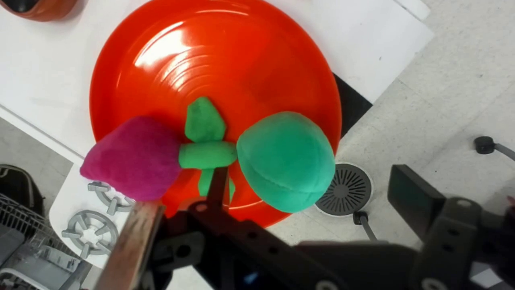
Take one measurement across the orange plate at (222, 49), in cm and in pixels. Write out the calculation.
Physical span ≈ 16.5 cm
Edge pixels: (95, 66), (333, 77)
Apparent span = √((333 - 95)² + (77 - 66)²) = 238 px
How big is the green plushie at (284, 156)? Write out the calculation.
Physical span ≈ 6.3 cm
Edge pixels: (260, 120), (315, 202)
Apparent span = √((315 - 260)² + (202 - 120)²) = 99 px
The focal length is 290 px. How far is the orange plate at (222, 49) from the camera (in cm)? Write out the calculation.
Distance from the camera = focal length × physical span / apparent span = 290 × 16.5 / 238 = 20.1 cm
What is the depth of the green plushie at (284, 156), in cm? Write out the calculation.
Distance from the camera = focal length × physical span / apparent span = 290 × 6.3 / 99 = 18.5 cm
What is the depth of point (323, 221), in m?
1.209
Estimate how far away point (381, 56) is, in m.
0.205
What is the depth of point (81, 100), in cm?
23.8
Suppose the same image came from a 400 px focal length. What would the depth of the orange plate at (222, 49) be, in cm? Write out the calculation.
Distance from the camera = focal length × physical span / apparent span = 400 × 16.5 / 238 = 27.7 cm
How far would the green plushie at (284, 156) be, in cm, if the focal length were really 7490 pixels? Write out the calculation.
Distance from the camera = focal length × physical span / apparent span = 7490 × 6.3 / 99 = 476.6 cm
